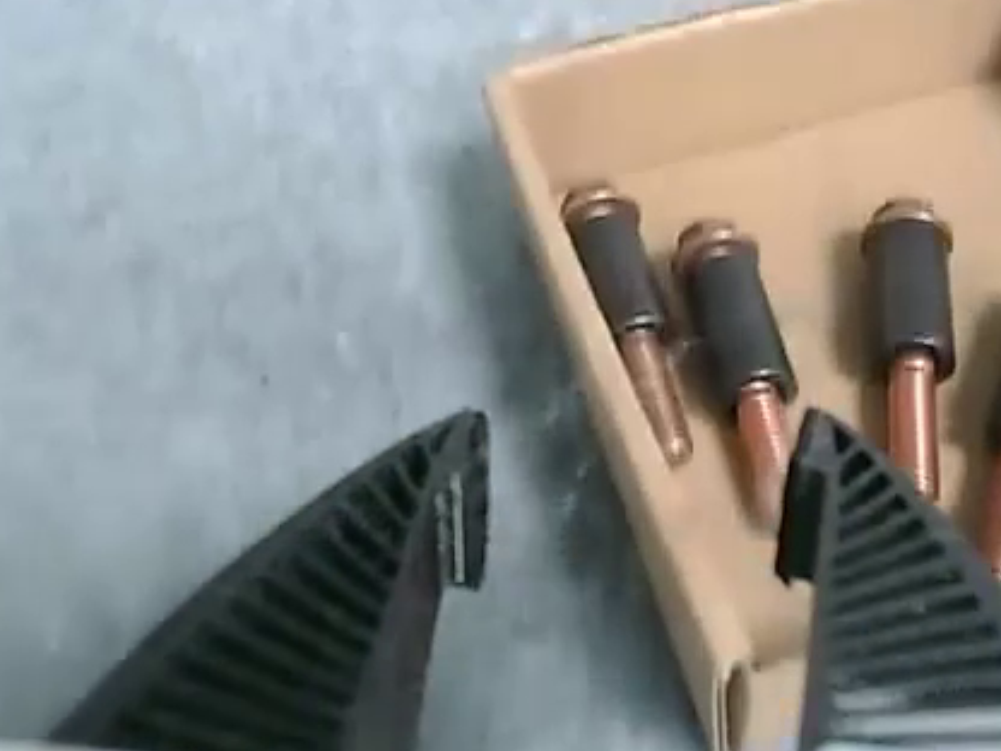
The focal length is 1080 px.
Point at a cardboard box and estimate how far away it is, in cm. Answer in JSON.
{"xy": [994, 85], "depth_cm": 28.8}
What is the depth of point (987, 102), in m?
0.28
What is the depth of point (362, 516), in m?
0.11
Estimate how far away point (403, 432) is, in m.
0.23
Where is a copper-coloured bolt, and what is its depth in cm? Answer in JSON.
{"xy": [600, 217], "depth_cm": 24.4}
